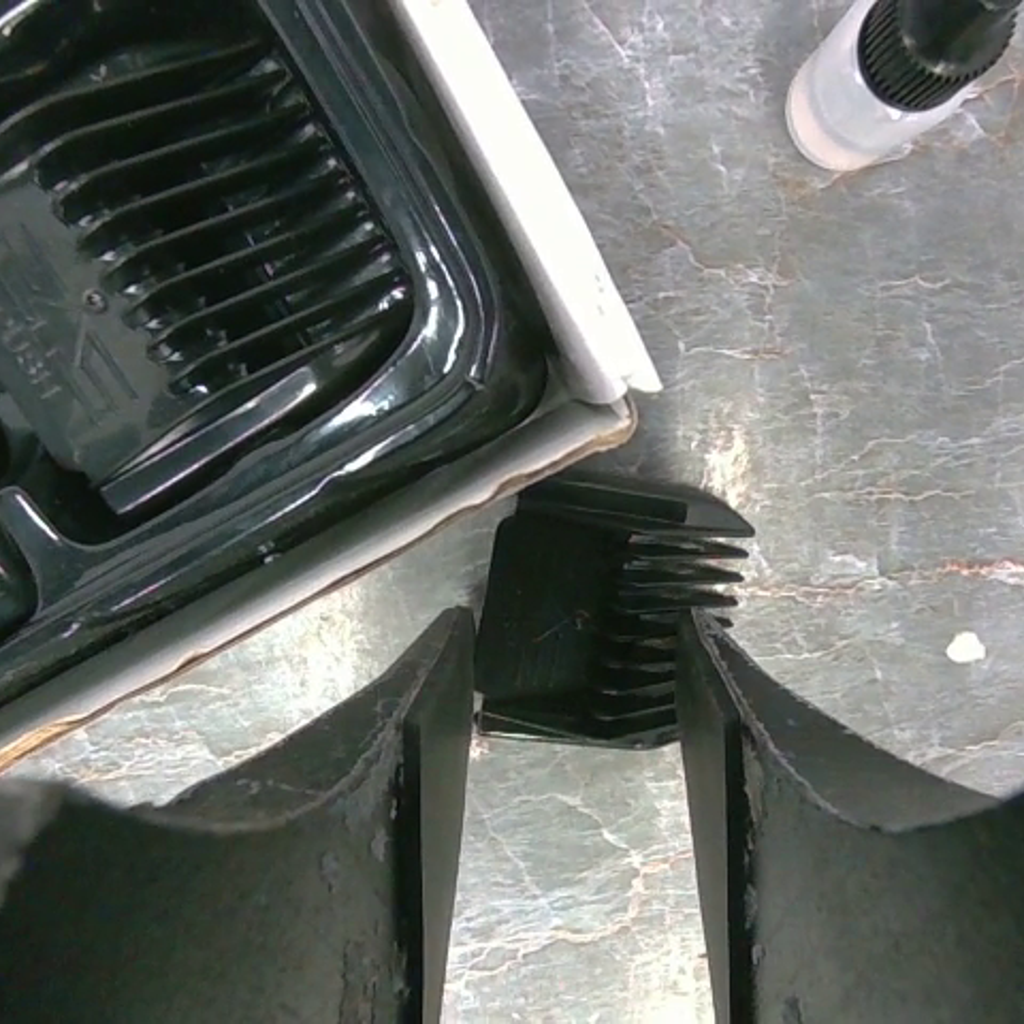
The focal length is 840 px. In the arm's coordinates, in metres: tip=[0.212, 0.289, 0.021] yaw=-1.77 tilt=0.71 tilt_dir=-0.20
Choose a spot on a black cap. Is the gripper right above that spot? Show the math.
Black cap: pixel (922, 48)
Going straight down, the gripper lands at: (578, 630)
Error right in the picture ≈ 0.043 m
Error up in the picture ≈ 0.084 m
Picture right, in the arm's axes = (cos(yaw), sin(yaw)) = (cos(-1.77), sin(-1.77)) = (-0.198, -0.980)
Picture up, in the arm's axes = (-sin(yaw), cos(yaw)) = (0.980, -0.198)
Move = error right × picture right + error up × picture up = 0.043 × (-0.198, -0.980) + 0.084 × (0.980, -0.198) = (0.074, -0.059) m
New position = tip + move = (0.212, 0.289) + (0.074, -0.059) = (0.286, 0.230) m
Length of the move = √(0.074² + (-0.059)²) = 0.095 m
Lined up (within 0.02 m)? 0.095 ≥ 0.02, so no
